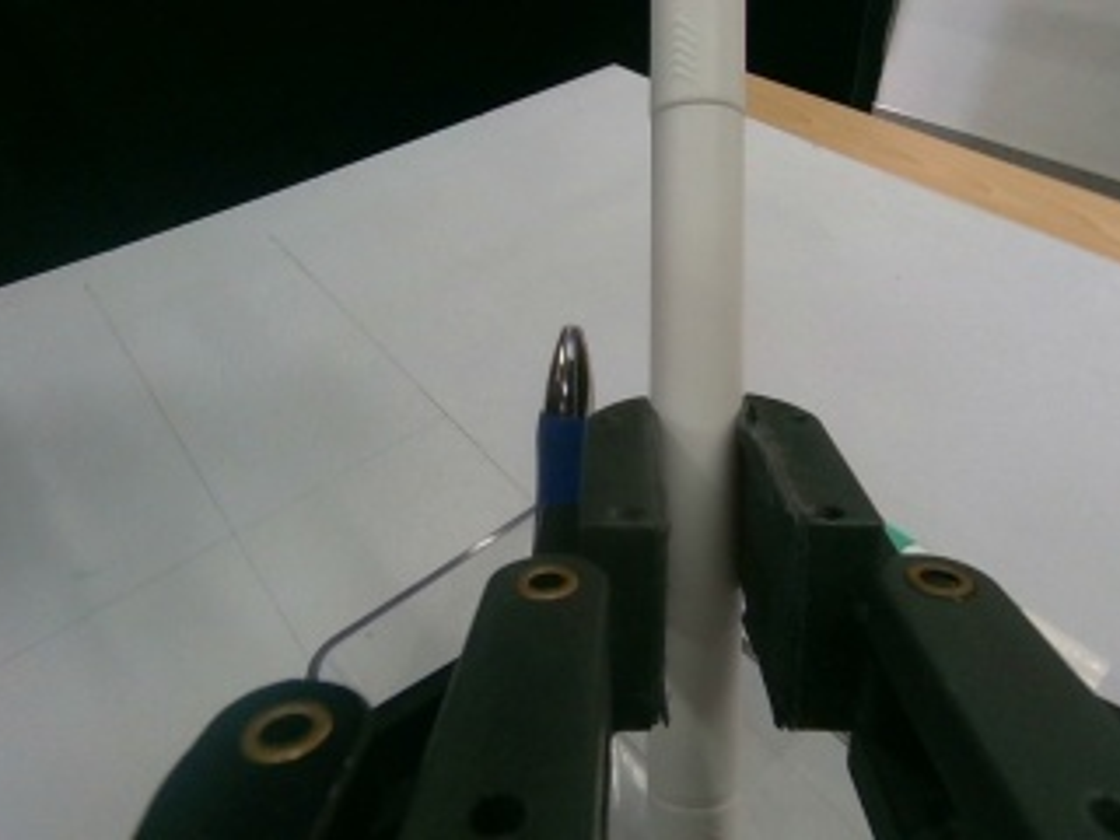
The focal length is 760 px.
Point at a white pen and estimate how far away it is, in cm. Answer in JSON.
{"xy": [694, 299], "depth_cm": 10.1}
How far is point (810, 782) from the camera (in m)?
0.206
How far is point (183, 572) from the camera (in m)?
0.268
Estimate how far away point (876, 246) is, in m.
0.390
